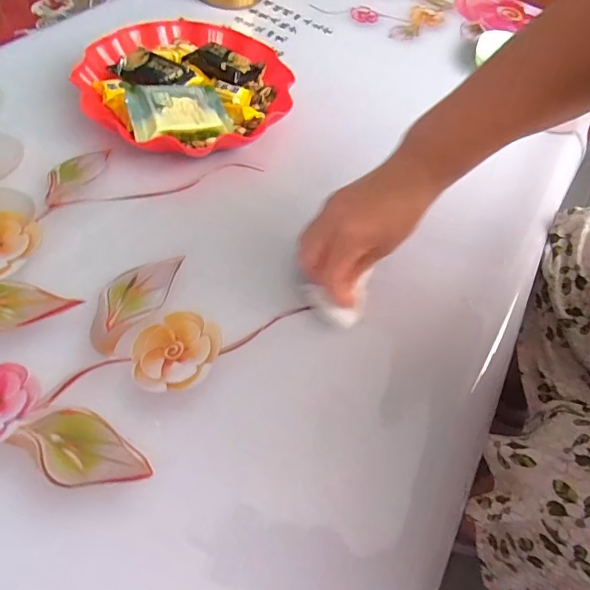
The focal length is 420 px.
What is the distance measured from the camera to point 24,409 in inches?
12.11

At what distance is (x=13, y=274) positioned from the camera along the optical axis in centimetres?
36.5

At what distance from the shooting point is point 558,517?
310 mm

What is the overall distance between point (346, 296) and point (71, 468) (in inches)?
9.66

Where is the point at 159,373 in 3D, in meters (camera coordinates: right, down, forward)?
(-0.107, 0.062, 0.335)

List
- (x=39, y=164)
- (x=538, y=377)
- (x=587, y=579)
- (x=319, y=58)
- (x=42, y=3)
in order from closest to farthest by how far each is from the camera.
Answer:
(x=587, y=579) < (x=39, y=164) < (x=538, y=377) < (x=319, y=58) < (x=42, y=3)

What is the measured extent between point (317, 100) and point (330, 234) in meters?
0.346

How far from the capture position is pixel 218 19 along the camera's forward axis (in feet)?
2.157

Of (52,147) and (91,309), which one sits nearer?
(91,309)

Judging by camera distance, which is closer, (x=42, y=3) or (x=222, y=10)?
(x=222, y=10)

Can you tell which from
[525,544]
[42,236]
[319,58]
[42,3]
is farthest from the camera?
[42,3]

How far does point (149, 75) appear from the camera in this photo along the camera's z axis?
18.38 inches

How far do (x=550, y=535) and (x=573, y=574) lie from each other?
0.028 meters

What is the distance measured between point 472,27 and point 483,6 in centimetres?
10.1

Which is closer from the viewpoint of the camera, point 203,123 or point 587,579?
point 587,579

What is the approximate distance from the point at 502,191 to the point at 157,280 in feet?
1.691

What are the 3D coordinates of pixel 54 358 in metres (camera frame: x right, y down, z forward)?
(-0.189, 0.050, 0.332)

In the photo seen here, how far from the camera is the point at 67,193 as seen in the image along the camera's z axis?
1.380ft

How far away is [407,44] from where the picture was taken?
2.227 ft

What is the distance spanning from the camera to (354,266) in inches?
13.84

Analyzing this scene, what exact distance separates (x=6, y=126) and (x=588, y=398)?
2.322ft

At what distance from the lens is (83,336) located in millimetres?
344

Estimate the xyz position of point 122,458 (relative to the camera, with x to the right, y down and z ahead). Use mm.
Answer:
(-122, 116, 299)
